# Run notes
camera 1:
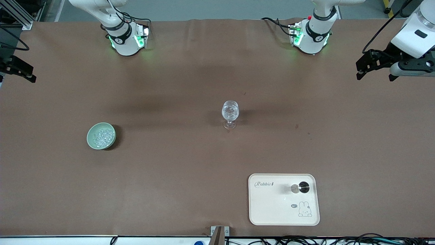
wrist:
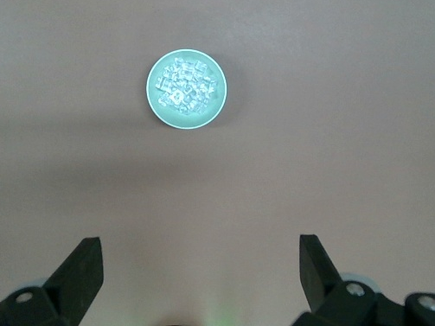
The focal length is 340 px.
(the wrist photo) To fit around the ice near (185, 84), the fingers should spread 9.6 centimetres.
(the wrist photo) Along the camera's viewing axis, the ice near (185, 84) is 58.6 centimetres out.
